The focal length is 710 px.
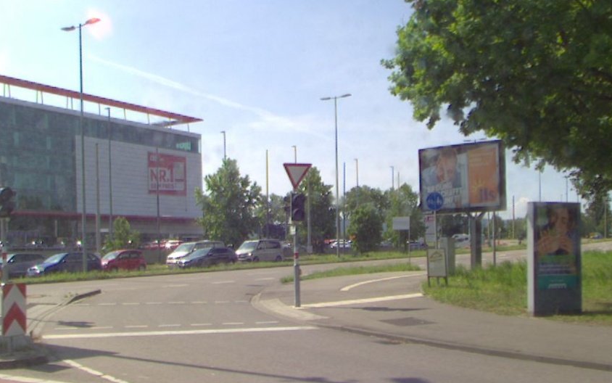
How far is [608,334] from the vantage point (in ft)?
41.9

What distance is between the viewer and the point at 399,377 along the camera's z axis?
30.2 feet

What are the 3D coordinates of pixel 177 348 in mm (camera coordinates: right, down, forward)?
(-2178, 2547, 11787)

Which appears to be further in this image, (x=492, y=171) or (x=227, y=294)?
(x=492, y=171)

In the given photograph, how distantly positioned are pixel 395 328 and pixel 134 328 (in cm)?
545

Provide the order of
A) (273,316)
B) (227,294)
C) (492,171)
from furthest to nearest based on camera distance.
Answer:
(492,171), (227,294), (273,316)

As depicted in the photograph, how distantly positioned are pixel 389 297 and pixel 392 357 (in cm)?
984

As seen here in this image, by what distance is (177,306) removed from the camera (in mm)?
20196

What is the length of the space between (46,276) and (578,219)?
2509cm

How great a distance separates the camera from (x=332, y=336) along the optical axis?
13.9 m

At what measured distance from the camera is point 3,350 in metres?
10.7

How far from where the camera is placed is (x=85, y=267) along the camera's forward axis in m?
37.0

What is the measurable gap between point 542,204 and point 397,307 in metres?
4.48

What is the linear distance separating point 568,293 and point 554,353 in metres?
5.53

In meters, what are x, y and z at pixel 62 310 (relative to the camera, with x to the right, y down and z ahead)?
(-6.59, 3.08, 18.82)

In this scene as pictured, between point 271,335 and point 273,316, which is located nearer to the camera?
point 271,335

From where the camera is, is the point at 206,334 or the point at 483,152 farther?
the point at 483,152

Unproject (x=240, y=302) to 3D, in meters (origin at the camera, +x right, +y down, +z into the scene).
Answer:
(-2.06, 3.32, 21.90)

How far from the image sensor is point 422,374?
31.1 ft

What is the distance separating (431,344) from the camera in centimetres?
1255

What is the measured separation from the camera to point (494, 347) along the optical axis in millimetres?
11630

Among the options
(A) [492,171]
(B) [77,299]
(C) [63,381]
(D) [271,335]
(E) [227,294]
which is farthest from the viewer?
(A) [492,171]

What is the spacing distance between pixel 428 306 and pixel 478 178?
1339cm
